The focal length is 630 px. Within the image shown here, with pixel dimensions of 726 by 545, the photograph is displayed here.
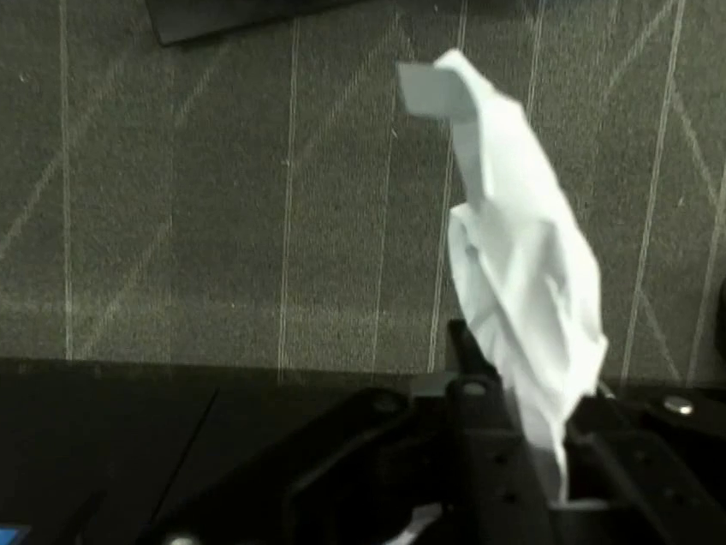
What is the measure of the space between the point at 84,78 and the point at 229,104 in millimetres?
198

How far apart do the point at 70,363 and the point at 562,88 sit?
0.831m

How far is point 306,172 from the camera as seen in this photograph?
908mm

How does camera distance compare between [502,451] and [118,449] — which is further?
[118,449]

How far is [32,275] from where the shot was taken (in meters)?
0.923

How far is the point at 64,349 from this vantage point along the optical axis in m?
0.947

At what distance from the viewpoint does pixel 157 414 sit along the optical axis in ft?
2.481

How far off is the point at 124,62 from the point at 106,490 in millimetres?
574

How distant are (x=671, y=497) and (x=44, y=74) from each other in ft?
3.172

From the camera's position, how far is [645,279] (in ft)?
3.163

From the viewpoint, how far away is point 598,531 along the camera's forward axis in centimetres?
8.7

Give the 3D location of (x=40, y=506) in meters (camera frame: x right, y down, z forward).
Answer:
(-0.279, 0.202, 0.548)

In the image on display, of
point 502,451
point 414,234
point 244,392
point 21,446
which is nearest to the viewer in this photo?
point 502,451

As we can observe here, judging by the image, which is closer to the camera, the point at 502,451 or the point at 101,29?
the point at 502,451

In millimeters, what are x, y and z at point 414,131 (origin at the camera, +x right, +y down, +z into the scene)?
(74, -202, 901)

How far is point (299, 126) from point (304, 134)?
0.013 meters

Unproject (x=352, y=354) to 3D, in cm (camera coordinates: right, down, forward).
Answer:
(-1.6, 12.6, 96.7)

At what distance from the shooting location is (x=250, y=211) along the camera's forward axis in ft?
3.004

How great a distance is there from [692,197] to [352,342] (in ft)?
1.833

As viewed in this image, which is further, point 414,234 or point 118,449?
point 414,234

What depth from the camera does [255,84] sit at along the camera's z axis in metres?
0.880

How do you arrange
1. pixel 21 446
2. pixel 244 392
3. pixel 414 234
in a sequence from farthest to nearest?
pixel 414 234 → pixel 244 392 → pixel 21 446

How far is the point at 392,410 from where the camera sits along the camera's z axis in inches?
4.62
